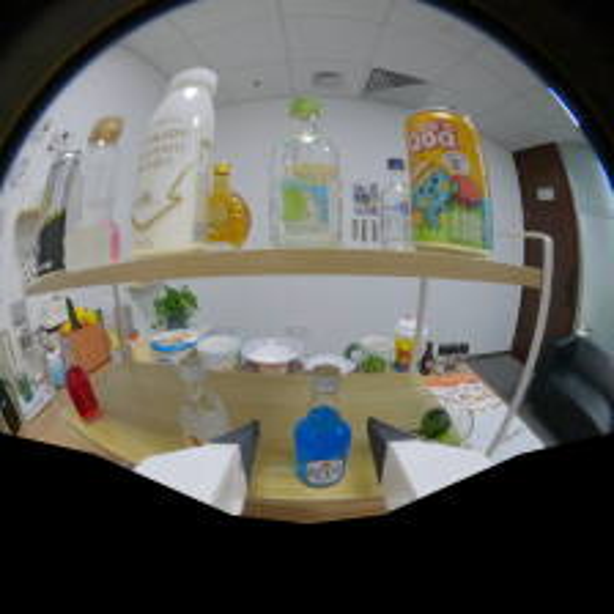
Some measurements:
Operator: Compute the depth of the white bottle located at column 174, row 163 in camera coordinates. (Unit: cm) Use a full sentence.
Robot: The distance from the camera to the white bottle located at column 174, row 163 is 9.8 centimeters.
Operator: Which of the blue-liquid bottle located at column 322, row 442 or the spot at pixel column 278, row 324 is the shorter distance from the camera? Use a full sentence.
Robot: Between the blue-liquid bottle located at column 322, row 442 and the spot at pixel column 278, row 324, the one more in the foreground is the blue-liquid bottle located at column 322, row 442.
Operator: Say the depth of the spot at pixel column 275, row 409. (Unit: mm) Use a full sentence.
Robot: The spot at pixel column 275, row 409 is at a depth of 247 millimeters.
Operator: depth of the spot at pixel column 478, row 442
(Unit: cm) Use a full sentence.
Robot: The spot at pixel column 478, row 442 has a depth from the camera of 29.4 centimeters.
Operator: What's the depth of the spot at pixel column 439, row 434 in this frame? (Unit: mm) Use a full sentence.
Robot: The z-distance from the camera to the spot at pixel column 439, row 434 is 142 millimeters.
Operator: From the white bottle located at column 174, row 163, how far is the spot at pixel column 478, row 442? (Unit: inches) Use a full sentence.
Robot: Going straight from the white bottle located at column 174, row 163 to the spot at pixel column 478, row 442 covers 21.2 inches.
